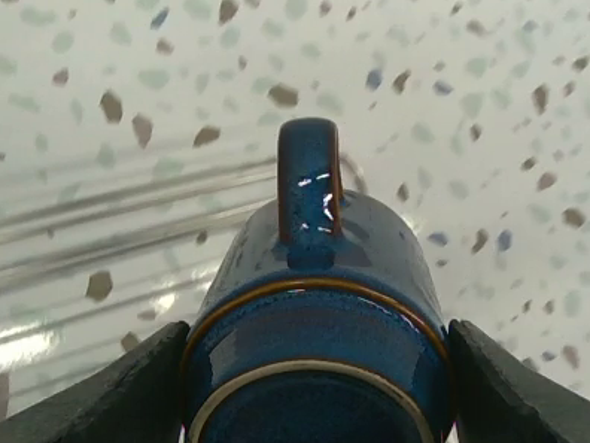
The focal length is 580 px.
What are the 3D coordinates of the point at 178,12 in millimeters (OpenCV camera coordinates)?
(-78, -140, 402)

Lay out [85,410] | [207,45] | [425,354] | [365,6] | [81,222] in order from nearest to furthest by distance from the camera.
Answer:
[85,410], [425,354], [81,222], [207,45], [365,6]

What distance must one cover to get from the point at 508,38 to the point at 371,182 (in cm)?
18.1

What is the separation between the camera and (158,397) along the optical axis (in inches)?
4.64

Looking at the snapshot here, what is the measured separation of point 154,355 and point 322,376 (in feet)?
0.120

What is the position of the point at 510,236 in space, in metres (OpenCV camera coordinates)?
(0.166, 0.012, 0.434)

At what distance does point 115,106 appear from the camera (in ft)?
1.251

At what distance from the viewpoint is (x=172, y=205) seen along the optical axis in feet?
1.242

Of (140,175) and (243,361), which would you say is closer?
(243,361)

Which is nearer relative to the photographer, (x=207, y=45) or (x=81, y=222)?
(x=81, y=222)

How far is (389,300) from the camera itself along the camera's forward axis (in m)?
0.117

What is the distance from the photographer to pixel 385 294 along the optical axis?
117 mm

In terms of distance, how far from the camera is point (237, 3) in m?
0.414

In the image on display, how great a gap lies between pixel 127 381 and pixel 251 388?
0.072 ft

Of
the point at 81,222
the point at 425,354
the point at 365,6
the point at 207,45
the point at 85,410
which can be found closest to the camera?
the point at 85,410

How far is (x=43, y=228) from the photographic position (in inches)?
14.12

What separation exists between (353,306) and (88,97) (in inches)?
12.32

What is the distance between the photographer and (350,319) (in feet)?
0.367

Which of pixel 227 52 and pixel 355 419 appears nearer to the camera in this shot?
pixel 355 419

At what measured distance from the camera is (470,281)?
1.376ft

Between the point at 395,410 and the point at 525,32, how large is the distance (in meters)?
0.450

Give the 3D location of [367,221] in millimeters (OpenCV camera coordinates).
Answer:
(18, 0, 147)

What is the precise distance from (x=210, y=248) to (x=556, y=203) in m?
0.275
